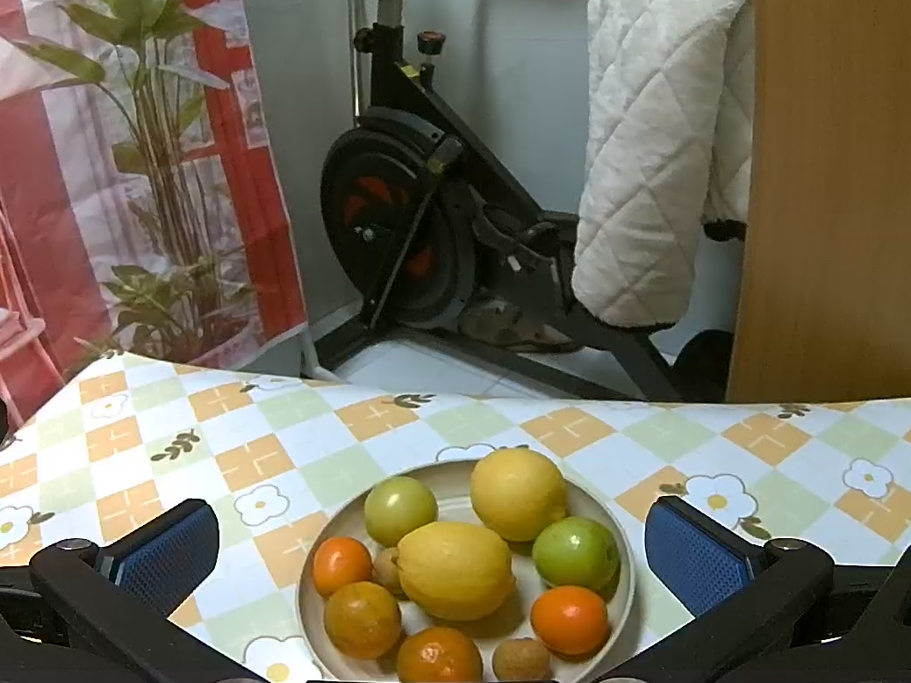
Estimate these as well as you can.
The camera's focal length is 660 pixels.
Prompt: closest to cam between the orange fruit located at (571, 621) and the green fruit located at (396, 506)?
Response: orange fruit

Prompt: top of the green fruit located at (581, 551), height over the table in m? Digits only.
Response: 0.046

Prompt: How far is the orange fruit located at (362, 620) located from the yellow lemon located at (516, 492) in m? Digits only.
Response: 0.118

